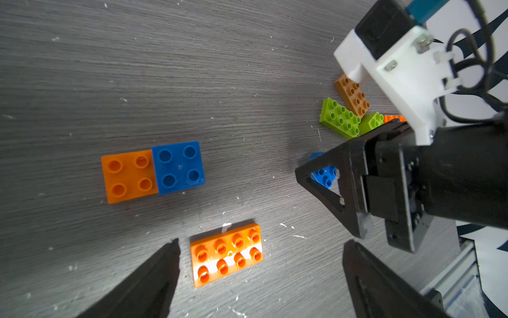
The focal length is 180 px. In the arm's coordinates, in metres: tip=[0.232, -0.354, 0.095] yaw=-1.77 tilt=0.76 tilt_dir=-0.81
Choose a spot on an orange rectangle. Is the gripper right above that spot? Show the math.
Orange rectangle: pixel (226, 255)
Going straight down, the gripper lands at: (215, 222)
Offset right in the picture ≈ 0.008 m
Offset up in the picture ≈ -0.025 m
Picture right, in the arm's axes = (cos(yaw), sin(yaw)) = (cos(-1.77), sin(-1.77)) = (-0.198, -0.980)
Picture up, in the arm's axes = (-sin(yaw), cos(yaw)) = (0.980, -0.198)
Move = offset right · picture right + offset up · picture up = 0.008 · (-0.198, -0.980) + (-0.025) · (0.980, -0.198) = (-0.026, -0.003) m
Goal = tip + move = (0.232, -0.354) + (-0.026, -0.003) = (0.206, -0.357) m
Length of the move = √((-0.026)² + (-0.003)²) = 0.026 m
Lined up (within 0.02 m)? 0.026 ≥ 0.02, so no
